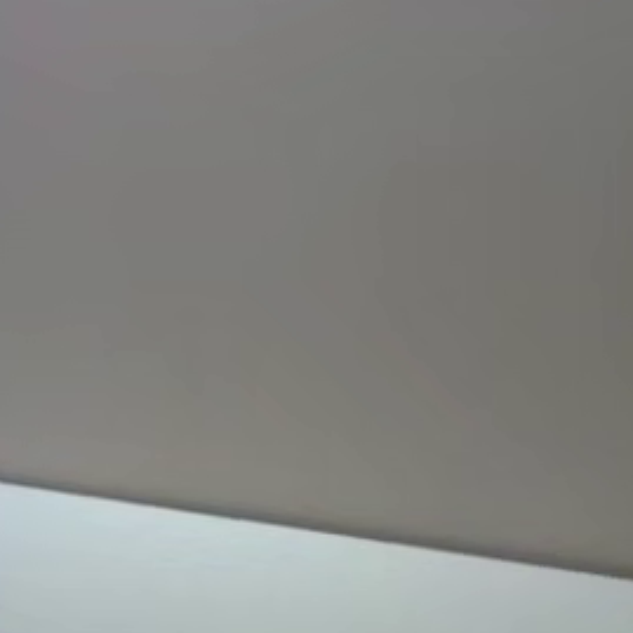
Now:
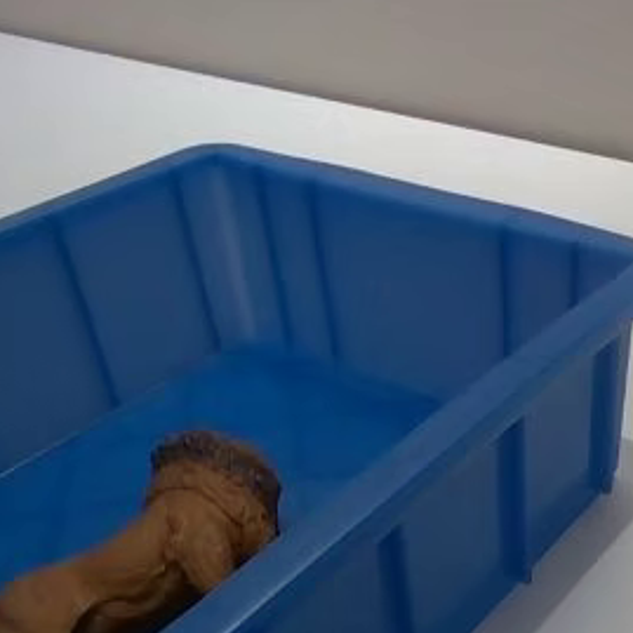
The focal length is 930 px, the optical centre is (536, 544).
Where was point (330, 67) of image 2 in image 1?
[58, 469]
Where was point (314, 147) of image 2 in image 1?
[49, 551]
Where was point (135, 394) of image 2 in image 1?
out of view
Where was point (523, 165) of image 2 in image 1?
[237, 551]
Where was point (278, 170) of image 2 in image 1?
out of view
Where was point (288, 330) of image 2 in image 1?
out of view
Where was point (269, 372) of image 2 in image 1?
out of view
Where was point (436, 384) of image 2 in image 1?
out of view
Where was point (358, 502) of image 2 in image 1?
out of view
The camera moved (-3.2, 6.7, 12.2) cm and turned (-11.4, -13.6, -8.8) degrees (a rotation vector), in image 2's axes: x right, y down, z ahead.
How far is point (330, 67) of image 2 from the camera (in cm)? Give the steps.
Match in image 1: (58, 469)
Lens distortion: small
With the camera's turn undone = (58, 469) rotated by (11.4, 13.6, 8.8) degrees = (327, 238)
Parallax in y = 238 - 67 = 171 px
Pixels from centre = 238 - 544 = -306 px
Depth = (focal length × move down - pixels from centre × move ahead) / parallax = (930 × 6.7 - (-306) × 12.2) / 171 = (6231 - (-3733.2)) / 171 = 9964.2 / 171 = 58.3 cm
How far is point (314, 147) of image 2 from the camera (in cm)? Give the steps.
Match in image 1: (49, 551)
Lens distortion: small
With the camera's turn undone = (49, 551) rotated by (11.4, 13.6, 8.8) degrees = (313, 317)
Parallax in y = 317 - 147 = 170 px
Pixels from centre = 317 - 544 = -227 px
Depth = (focal length × move down - pixels from centre × move ahead) / parallax = (930 × 6.7 - (-227) × 12.2) / 170 = (6231 - (-2769.4)) / 170 = 9000.4 / 170 = 52.9 cm
